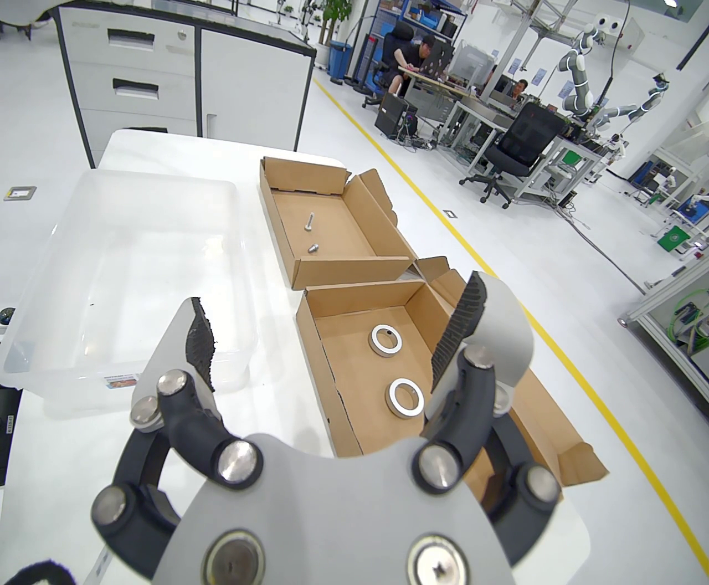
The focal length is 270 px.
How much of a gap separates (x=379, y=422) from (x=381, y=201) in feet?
1.739

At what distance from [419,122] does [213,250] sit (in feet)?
15.877

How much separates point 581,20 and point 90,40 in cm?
561.0

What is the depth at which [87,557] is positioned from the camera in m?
0.186

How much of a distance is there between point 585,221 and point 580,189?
1.471 metres

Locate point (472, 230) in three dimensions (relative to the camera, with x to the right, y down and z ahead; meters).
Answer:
(1.240, -0.486, 2.449)

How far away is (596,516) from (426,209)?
2.253m

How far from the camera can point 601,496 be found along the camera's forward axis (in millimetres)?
1078

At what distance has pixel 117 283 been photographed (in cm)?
35.1

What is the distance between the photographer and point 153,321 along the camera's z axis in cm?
33.3

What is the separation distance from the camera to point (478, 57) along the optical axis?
3.684 metres

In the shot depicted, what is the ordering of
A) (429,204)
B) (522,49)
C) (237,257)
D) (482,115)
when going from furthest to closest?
(522,49), (482,115), (429,204), (237,257)

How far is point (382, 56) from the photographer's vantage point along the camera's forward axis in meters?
4.121

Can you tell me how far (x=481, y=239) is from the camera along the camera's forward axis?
238.9cm

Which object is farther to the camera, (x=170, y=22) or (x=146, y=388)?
(x=170, y=22)

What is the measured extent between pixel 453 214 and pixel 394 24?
384.4 centimetres

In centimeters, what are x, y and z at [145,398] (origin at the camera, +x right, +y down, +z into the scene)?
(-5.7, 3.4, 7.6)

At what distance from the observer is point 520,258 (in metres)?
2.367

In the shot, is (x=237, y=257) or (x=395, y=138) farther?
(x=395, y=138)

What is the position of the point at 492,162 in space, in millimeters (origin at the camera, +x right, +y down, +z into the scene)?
(1778, -1405, 2997)

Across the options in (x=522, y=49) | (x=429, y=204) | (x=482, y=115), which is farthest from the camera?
(x=522, y=49)

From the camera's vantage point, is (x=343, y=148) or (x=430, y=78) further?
(x=430, y=78)

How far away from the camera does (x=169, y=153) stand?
23.44 inches
